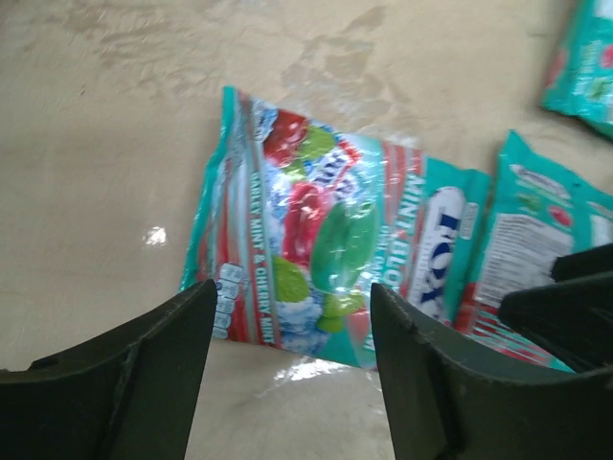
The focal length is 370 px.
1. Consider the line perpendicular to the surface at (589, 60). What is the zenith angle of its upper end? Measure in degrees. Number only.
15
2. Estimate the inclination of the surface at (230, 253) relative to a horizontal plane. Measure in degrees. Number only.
17
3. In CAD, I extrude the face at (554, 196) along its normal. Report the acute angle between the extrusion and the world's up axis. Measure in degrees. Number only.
23
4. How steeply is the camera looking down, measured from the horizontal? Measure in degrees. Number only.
78
